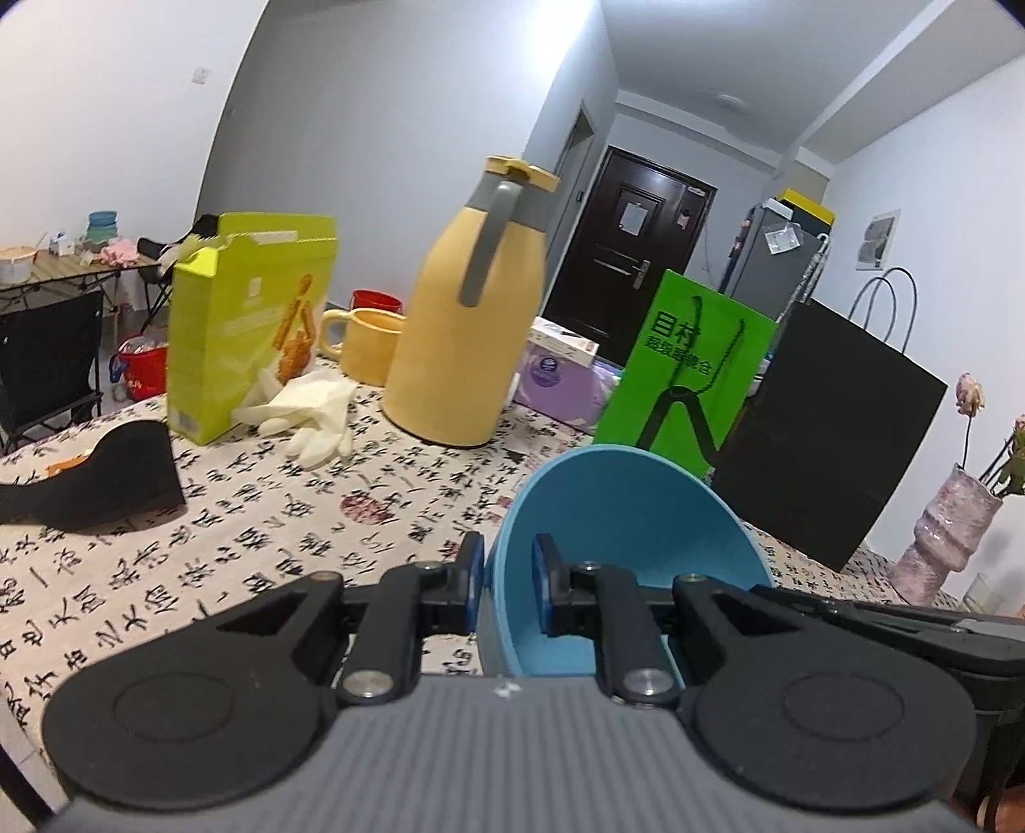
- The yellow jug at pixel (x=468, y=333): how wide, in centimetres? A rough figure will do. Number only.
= 13
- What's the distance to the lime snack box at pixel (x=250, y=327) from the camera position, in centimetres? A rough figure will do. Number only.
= 38
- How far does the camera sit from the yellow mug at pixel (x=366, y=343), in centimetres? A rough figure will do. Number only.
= 59
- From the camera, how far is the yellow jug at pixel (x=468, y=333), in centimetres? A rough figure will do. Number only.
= 48
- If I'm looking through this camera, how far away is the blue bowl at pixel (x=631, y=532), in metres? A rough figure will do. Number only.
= 0.22
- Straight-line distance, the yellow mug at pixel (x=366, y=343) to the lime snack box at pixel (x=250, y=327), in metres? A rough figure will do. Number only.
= 0.22
